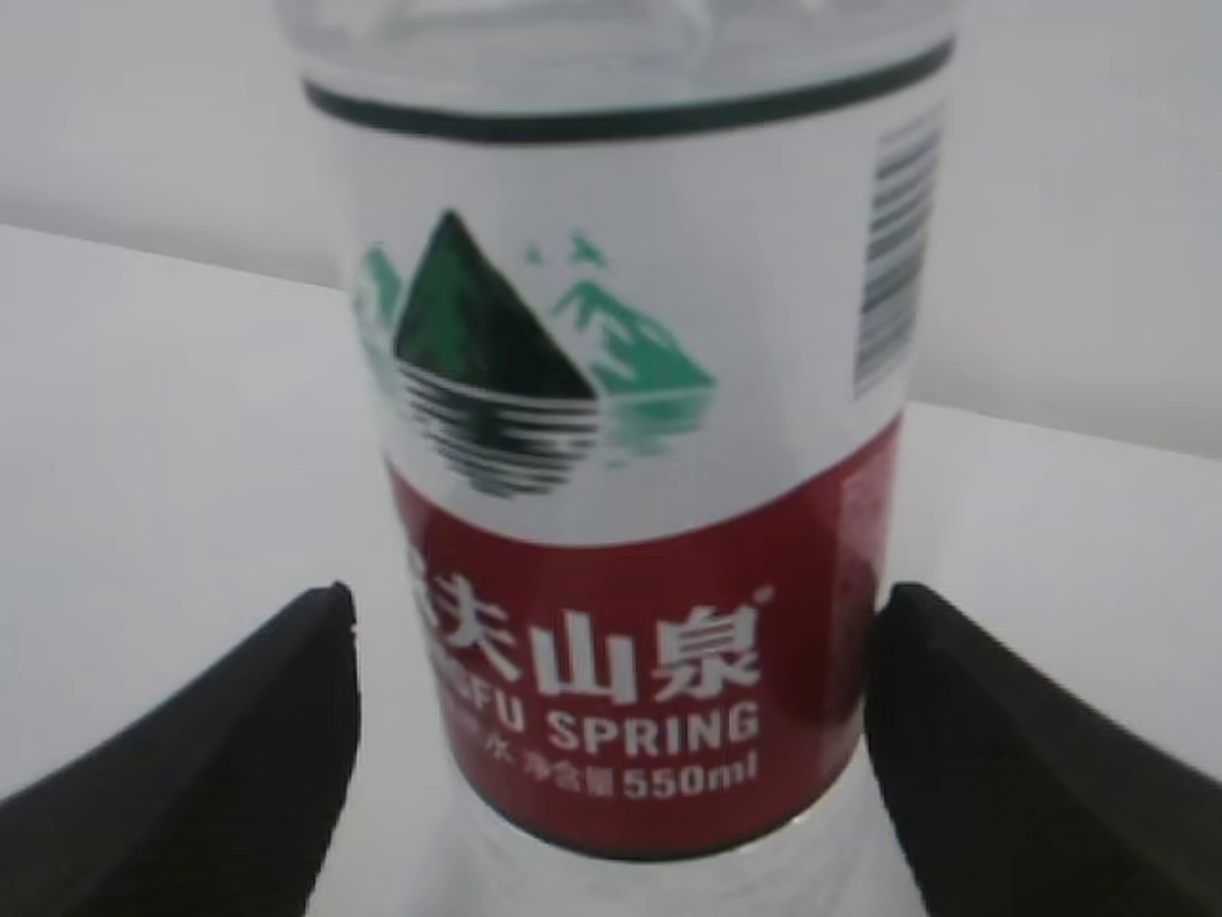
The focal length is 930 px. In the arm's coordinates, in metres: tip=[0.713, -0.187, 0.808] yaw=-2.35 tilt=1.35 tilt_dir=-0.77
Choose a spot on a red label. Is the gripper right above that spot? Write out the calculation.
Red label: at (611, 690)
Spot straight below the gripper: (616, 859)
Offset right in the picture ≈ 0.001 m
Offset up in the picture ≈ -0.018 m (as if seen from straight overhead; perspective puts the point's pixel above the landing spot)
Picture right, in the arm's axes = (cos(yaw), sin(yaw)) = (cos(-2.35), sin(-2.35)) = (-0.703, -0.711)
Picture up, in the arm's axes = (-sin(yaw), cos(yaw)) = (0.711, -0.703)
Move = offset right * picture right + offset up * picture up = 0.001 * (-0.703, -0.711) + (-0.018) * (0.711, -0.703) = (-0.014, 0.012) m
New position = tip + move = (0.713, -0.187) + (-0.014, 0.012) = (0.699, -0.175) m
Distance to move = sqrt((-0.014)^2 + 0.012^2) = 0.018 m
Lined up (within 0.02 m)? 0.018 < 0.02, so yes
